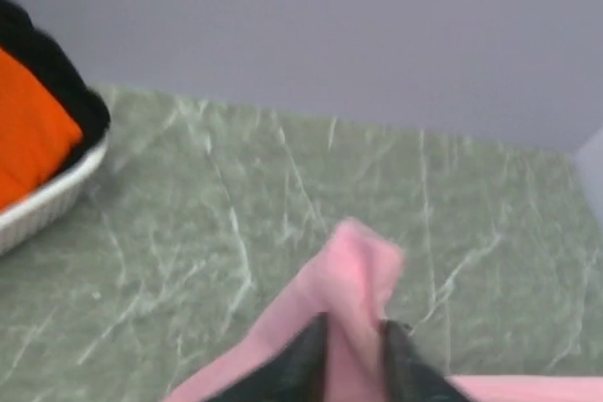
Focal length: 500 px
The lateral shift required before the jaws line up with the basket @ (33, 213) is 29 cm left.
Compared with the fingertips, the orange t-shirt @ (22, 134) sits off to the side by 30 cm left.
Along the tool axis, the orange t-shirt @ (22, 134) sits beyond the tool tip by 28 cm.
